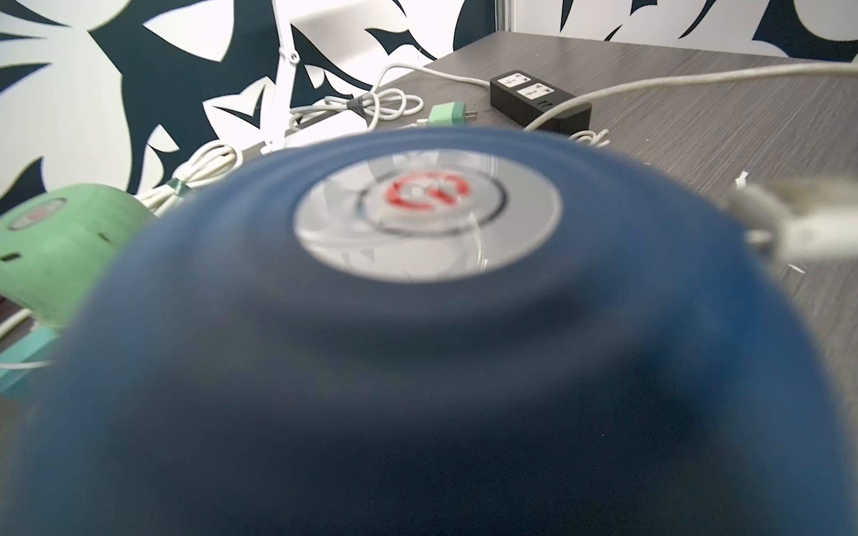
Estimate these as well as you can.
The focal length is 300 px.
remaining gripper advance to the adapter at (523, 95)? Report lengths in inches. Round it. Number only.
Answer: 14
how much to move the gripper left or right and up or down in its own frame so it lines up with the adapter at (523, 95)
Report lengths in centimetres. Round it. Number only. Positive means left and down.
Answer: [-11, -9]
